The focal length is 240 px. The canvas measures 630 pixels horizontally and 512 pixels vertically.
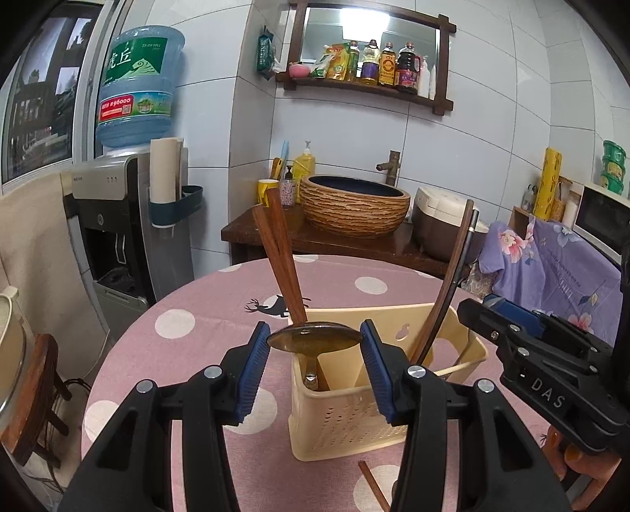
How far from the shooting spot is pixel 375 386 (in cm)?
8.4

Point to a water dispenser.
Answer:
(117, 220)

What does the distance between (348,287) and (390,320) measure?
0.982 feet

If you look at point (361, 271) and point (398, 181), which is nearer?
point (361, 271)

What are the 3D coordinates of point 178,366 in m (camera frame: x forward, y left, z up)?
(0.264, 0.183, -0.137)

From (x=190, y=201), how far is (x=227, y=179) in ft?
0.475

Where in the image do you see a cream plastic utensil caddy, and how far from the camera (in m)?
(346, 417), 0.134 m

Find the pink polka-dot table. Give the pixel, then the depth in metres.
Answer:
[204,314], 0.364 metres

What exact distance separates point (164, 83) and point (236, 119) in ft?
0.886

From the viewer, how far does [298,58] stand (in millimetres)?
770

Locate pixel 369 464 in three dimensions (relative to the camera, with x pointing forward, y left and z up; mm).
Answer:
(184, -57, -209)

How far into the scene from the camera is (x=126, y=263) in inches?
22.04

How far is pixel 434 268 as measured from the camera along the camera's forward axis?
0.659 m

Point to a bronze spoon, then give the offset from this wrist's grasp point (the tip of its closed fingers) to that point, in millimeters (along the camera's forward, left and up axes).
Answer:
[315,339], offset (-20, 0, -1)

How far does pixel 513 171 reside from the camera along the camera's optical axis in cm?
86.3

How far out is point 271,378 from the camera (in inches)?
10.98

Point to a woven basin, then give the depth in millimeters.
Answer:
(354, 205), 650 millimeters

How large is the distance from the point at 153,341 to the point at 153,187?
0.405 metres

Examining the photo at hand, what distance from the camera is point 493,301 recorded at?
151mm

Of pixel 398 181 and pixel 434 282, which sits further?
pixel 398 181

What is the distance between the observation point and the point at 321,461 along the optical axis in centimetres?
18.7

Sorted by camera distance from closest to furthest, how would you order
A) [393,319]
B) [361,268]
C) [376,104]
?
[393,319] → [361,268] → [376,104]
